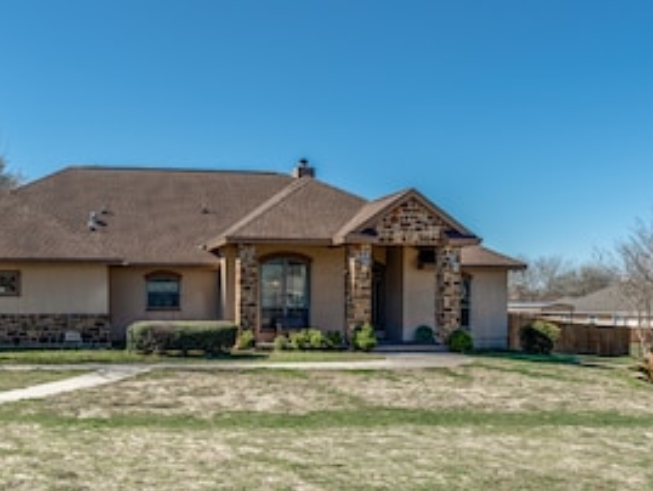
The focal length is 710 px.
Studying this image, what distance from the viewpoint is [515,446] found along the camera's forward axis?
10246 millimetres

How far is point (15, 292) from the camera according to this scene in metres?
22.0

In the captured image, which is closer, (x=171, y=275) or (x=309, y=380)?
(x=309, y=380)

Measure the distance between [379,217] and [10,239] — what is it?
1188 cm

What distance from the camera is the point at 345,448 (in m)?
9.40

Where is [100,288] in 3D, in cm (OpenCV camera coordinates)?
(-759, 141, 2288)

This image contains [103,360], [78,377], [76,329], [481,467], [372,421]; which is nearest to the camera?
[481,467]

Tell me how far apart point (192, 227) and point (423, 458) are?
18.6 metres

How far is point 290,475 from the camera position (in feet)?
25.4

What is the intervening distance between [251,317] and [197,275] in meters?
3.32

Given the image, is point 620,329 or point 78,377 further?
point 620,329

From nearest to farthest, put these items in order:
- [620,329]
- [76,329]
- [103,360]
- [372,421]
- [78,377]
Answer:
[372,421]
[78,377]
[103,360]
[76,329]
[620,329]

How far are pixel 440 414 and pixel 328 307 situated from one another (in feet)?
38.3

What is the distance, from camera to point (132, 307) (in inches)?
946

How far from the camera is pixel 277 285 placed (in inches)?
929

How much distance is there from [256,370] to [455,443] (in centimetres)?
769

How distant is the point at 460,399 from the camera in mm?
14304

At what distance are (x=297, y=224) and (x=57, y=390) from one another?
11717mm

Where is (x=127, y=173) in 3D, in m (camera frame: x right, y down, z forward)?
(-8.18, -2.90, 28.47)

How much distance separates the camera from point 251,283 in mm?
22745

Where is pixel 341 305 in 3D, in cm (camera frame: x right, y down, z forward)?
(36, 206, 2422)

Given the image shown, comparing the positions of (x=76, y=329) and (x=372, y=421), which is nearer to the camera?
(x=372, y=421)

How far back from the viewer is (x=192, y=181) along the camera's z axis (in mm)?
29162
